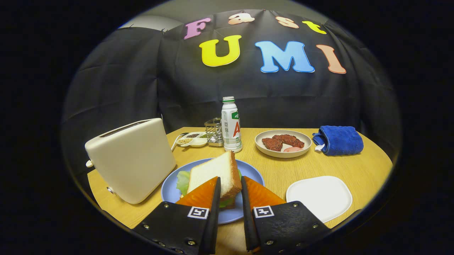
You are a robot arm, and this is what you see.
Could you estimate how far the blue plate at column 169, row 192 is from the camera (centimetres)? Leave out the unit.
16.1
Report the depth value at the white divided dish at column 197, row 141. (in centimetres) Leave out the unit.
45.8
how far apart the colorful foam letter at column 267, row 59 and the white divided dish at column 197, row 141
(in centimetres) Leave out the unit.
65.2
